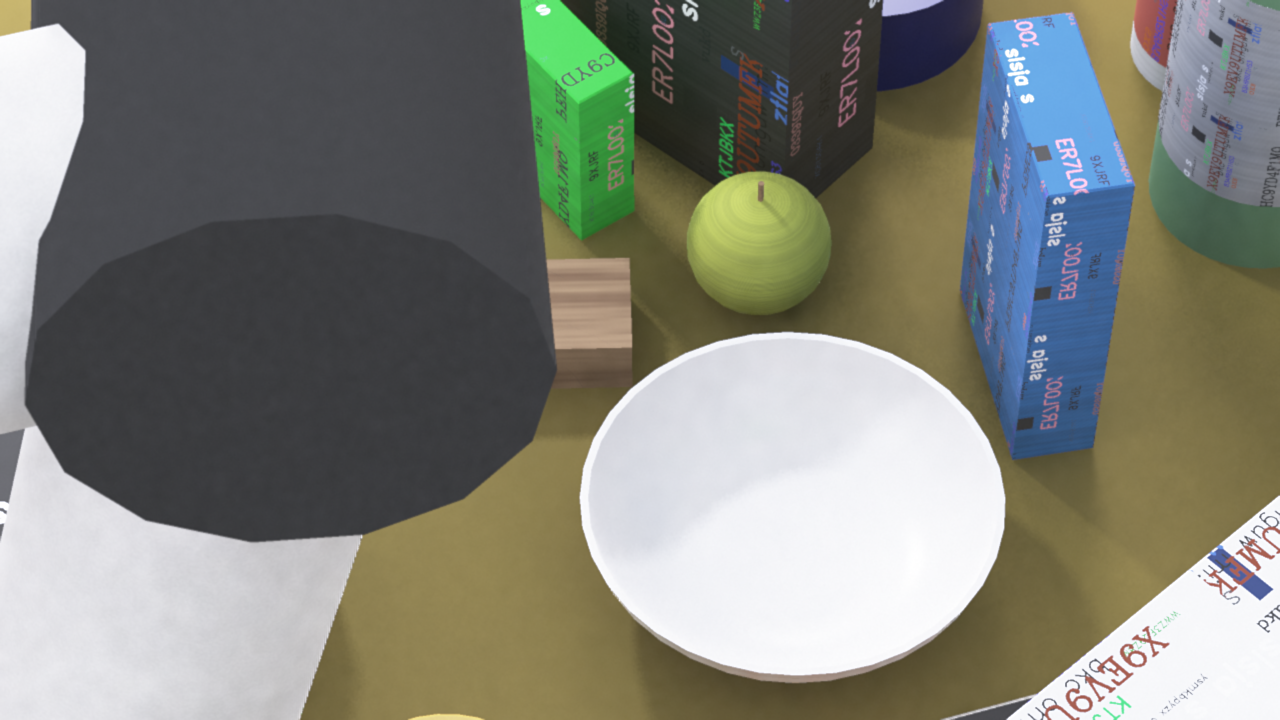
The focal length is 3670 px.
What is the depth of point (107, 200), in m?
0.709
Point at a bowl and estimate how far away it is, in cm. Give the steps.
Position in the image: (792, 506)
Opposite edges: (581, 493), (1003, 522)
Span in pixels = √((1003 - 581)² + (522 - 493)²) = 423 px
Actual span ≈ 16.5 cm
Distance = focal length × actual span / span in pixels = 3670 × 16.5 / 423 = 143.2 cm
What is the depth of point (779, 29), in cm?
148.0
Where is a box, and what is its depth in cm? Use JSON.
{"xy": [1044, 234], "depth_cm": 138.4}
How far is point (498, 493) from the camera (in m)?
1.485
